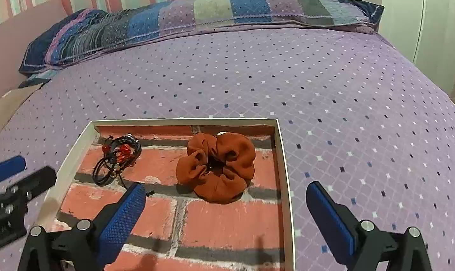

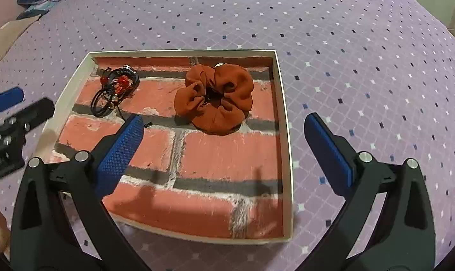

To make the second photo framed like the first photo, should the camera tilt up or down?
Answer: Up.
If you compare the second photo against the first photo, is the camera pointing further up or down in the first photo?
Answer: Up.
